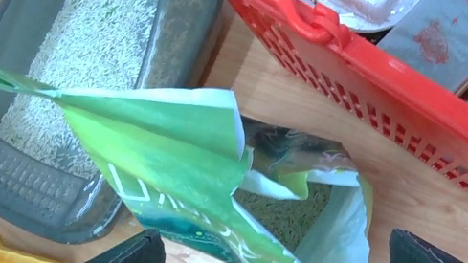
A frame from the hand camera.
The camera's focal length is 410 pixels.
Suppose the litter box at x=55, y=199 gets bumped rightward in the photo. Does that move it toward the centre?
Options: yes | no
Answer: yes
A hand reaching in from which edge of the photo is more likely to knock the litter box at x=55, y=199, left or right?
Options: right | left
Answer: left
